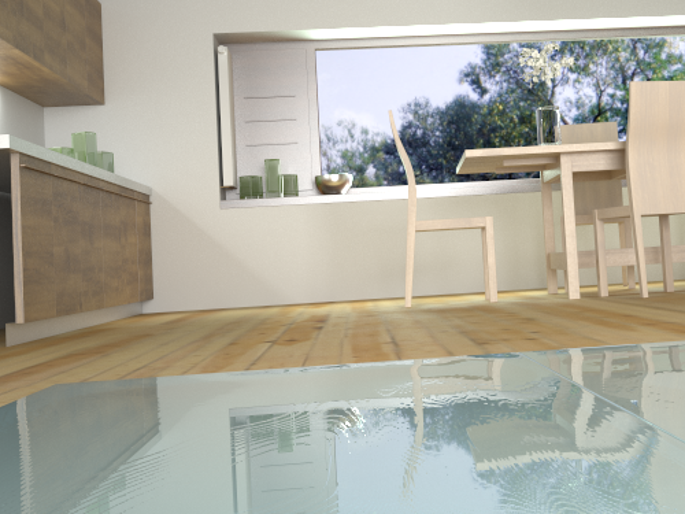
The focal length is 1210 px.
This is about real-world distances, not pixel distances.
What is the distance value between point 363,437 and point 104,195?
501 cm

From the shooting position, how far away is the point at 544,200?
6835mm

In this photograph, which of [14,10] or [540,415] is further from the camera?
[14,10]

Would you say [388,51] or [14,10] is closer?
[14,10]

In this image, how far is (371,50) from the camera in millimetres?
8406

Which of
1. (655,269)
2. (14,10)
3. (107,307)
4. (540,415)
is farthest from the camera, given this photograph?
(655,269)

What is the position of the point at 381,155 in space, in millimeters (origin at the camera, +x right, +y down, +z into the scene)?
(270, -701, 8404)

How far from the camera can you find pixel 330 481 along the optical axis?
1.41m

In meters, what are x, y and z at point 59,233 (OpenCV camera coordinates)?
(-1.23, -0.11, 5.52)

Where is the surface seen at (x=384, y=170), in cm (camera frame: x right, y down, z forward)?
(29, -60, 840)

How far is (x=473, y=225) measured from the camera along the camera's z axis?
6204 mm

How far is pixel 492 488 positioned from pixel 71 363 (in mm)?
2573

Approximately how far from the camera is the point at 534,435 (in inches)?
64.4

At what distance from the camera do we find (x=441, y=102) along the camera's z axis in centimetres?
840

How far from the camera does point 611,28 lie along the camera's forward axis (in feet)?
27.3

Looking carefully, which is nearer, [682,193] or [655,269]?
[682,193]

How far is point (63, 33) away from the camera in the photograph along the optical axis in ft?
22.6

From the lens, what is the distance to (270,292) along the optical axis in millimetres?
7976

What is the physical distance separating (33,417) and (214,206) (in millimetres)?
5712

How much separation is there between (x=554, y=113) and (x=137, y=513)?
5.30 metres

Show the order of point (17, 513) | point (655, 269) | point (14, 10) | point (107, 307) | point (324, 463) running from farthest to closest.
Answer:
point (655, 269) → point (107, 307) → point (14, 10) → point (324, 463) → point (17, 513)

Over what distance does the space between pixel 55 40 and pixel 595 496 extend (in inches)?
234

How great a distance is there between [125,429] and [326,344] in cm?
177
